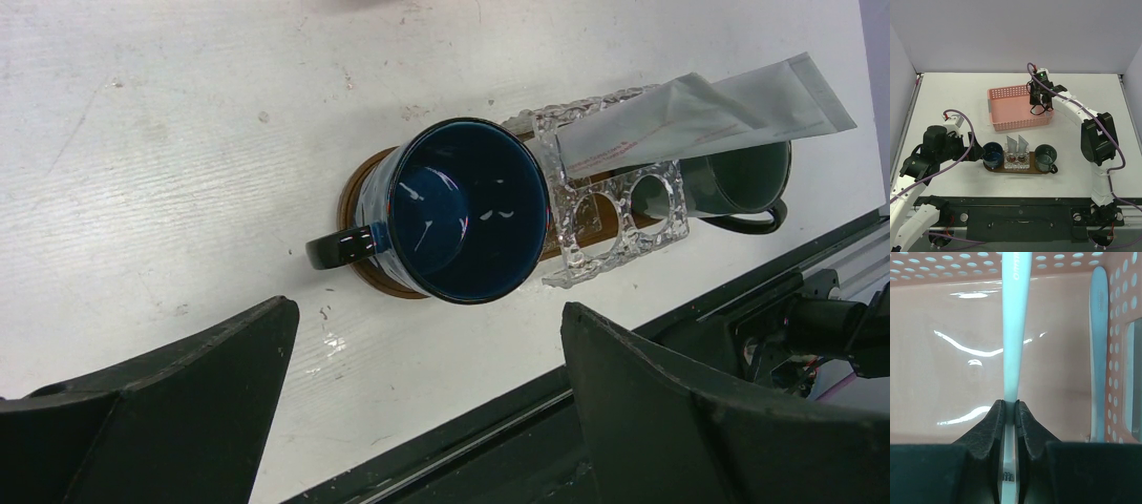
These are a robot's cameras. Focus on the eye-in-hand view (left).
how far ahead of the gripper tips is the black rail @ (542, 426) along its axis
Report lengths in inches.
2.0 inches
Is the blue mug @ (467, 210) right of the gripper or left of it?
right
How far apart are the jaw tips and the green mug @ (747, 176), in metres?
0.295 metres
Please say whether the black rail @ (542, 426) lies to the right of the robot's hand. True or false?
true
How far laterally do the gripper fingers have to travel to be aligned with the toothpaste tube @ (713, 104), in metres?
0.114 metres right
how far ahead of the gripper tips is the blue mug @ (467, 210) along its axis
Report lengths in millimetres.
123 millimetres
